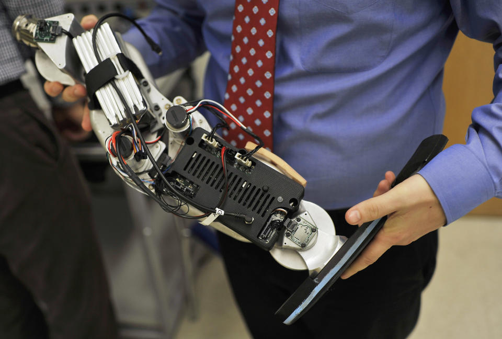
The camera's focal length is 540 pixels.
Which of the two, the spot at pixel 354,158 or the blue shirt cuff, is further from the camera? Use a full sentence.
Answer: In terms of distance to the camera, between the spot at pixel 354,158 and the blue shirt cuff the larger belongs to the spot at pixel 354,158.
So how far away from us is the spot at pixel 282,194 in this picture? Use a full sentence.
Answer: In this image, the depth of the spot at pixel 282,194 is roughly 73.9 cm.
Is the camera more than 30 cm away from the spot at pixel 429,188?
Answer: Yes.
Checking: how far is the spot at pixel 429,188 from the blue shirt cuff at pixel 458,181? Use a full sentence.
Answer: The segment joining the spot at pixel 429,188 and the blue shirt cuff at pixel 458,181 has a length of 3.9 cm.
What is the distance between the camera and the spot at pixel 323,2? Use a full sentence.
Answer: The camera sees the spot at pixel 323,2 at a depth of 72.6 cm.
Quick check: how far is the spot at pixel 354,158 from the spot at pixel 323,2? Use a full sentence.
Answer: The vector from the spot at pixel 354,158 to the spot at pixel 323,2 has a length of 23.1 cm.
